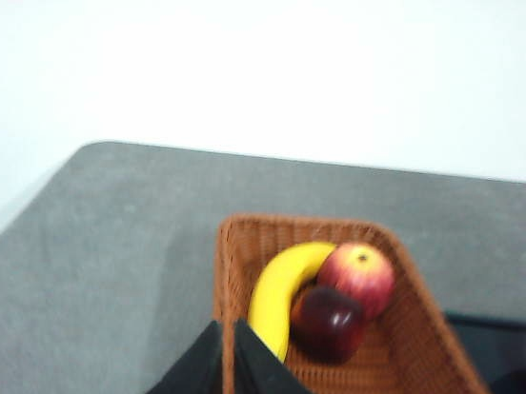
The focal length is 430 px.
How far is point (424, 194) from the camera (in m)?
0.685
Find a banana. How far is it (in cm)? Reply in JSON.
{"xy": [283, 290], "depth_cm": 40.0}
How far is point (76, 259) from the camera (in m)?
0.493
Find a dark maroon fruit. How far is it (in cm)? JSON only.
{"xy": [328, 325], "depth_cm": 35.4}
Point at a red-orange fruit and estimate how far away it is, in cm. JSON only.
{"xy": [356, 276], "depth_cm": 39.0}
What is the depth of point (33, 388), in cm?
35.5
